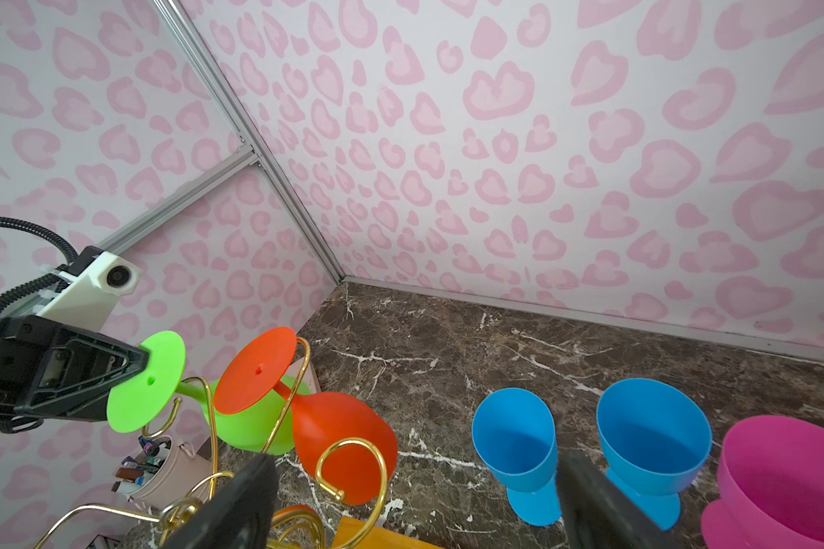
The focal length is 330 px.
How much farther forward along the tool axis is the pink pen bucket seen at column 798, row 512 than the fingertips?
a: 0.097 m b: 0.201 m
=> a
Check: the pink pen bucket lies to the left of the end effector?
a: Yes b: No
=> b
